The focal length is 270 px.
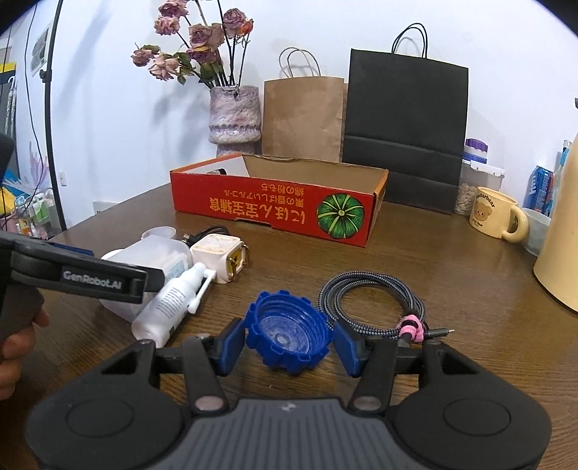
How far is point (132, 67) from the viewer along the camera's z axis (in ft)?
2.245

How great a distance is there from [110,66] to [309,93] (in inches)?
35.94

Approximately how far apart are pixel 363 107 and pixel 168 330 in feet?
1.743

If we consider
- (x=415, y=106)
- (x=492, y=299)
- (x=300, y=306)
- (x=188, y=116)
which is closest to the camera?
(x=300, y=306)

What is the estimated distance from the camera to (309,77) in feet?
1.723

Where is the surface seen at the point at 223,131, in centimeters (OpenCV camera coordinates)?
(-16.1, -31.2, 58.3)

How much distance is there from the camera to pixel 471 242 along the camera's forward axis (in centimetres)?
37.9

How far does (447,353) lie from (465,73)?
0.579 m

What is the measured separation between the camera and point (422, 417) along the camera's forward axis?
4.7cm

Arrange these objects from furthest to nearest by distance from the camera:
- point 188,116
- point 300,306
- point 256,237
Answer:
point 188,116 → point 256,237 → point 300,306

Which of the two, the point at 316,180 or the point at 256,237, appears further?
the point at 316,180

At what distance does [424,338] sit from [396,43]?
647 millimetres

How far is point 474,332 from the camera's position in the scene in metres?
0.200

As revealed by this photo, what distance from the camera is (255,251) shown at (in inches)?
12.50

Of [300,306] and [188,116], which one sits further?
[188,116]

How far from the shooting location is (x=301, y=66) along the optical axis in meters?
0.561

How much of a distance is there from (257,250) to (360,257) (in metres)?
0.123

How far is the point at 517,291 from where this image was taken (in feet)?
0.834

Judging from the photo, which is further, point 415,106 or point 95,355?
point 415,106

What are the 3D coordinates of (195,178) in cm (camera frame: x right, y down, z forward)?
(-14.8, -12.9, 38.6)

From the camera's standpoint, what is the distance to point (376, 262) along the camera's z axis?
1.007 ft

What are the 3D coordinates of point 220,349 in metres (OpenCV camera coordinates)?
(-0.027, 0.033, 0.096)

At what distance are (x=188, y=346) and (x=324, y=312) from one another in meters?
0.144
